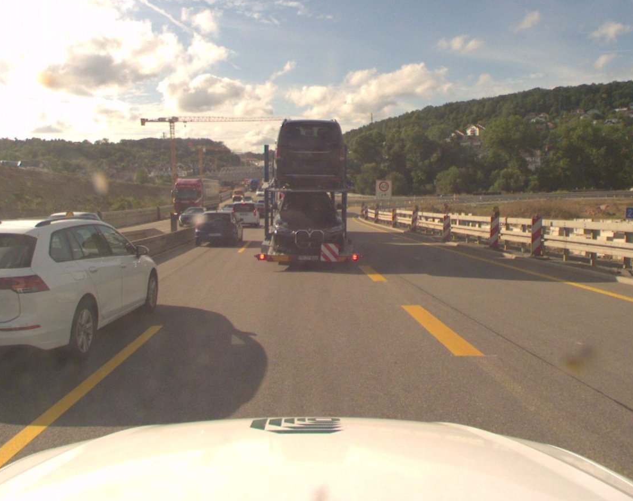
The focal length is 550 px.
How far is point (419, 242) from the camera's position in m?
24.1

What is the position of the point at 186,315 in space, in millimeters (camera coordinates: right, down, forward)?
(-1930, 928, 8096)

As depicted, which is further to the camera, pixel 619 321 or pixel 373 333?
pixel 619 321

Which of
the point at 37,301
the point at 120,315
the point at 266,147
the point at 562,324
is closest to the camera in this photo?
the point at 37,301

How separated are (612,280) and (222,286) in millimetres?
8045

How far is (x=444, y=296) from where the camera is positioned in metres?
9.70

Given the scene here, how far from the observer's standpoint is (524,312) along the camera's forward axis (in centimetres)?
824

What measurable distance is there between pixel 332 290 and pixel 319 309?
1.95m

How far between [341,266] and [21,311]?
32.8ft

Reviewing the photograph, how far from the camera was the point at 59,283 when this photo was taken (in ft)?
16.6

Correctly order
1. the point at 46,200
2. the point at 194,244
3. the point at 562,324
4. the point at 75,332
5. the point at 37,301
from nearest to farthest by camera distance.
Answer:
the point at 37,301 → the point at 75,332 → the point at 562,324 → the point at 194,244 → the point at 46,200

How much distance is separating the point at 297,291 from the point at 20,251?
607 cm

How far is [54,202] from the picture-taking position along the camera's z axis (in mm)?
45341

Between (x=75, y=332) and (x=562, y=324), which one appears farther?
(x=562, y=324)

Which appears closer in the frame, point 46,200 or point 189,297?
point 189,297

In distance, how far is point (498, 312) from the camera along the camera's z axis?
326 inches

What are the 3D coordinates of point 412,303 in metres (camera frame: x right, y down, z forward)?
(1.51, 0.83, 9.01)

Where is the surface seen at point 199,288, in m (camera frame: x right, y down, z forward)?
(-2.31, 0.73, 10.73)

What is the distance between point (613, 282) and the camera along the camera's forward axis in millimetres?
11523

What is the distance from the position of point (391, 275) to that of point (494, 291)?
2.89m

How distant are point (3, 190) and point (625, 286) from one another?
40879 millimetres

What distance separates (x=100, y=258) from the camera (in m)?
6.36

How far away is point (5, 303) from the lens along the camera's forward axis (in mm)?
4413
